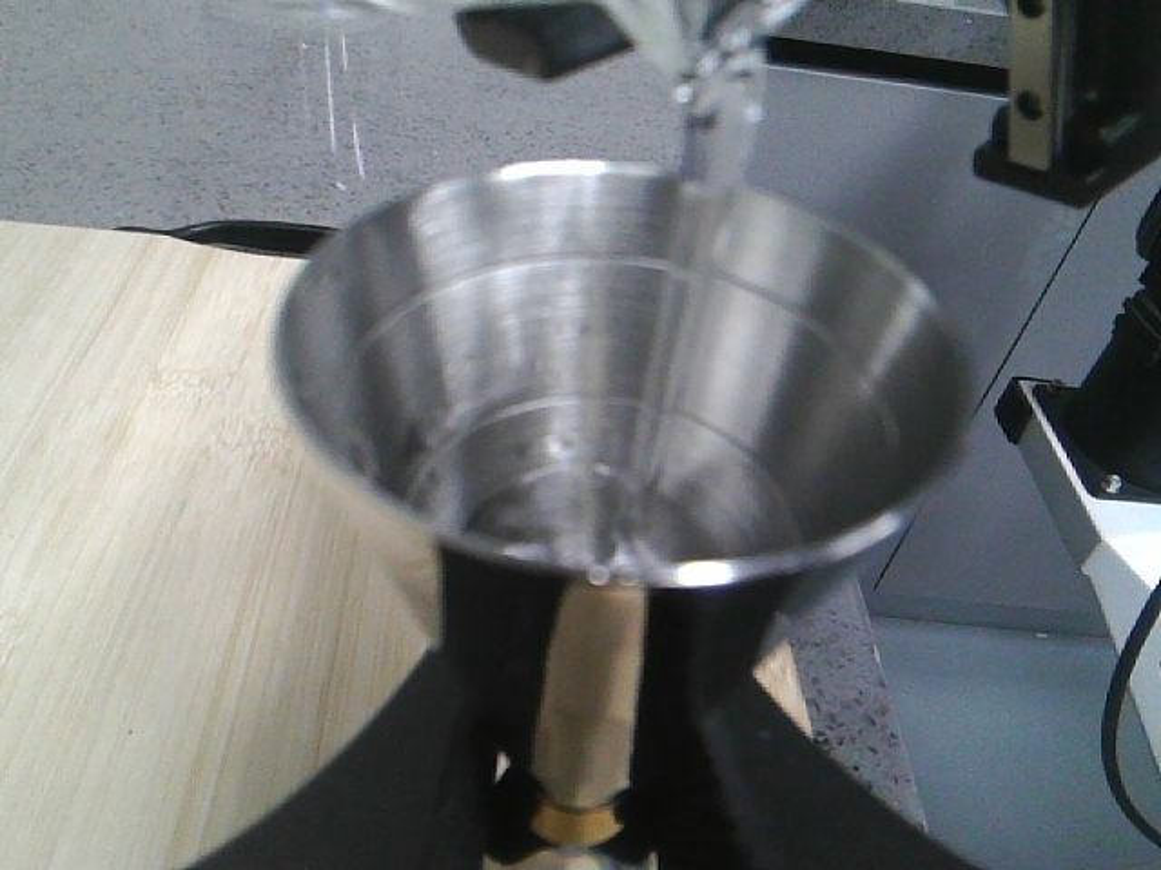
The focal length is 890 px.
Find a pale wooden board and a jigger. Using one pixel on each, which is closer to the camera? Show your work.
Pale wooden board: pixel (207, 633), depth ≈ 18.7 cm
Jigger: pixel (619, 406), depth ≈ 12.9 cm
Compare the depths: 12.9 < 18.7
Answer: jigger
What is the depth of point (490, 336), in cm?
11.4
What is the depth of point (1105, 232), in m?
0.815
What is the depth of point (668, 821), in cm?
9.3
